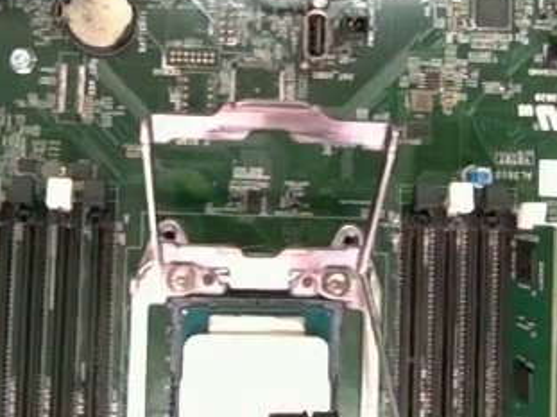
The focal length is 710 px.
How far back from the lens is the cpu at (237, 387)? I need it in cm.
~21.2 centimeters
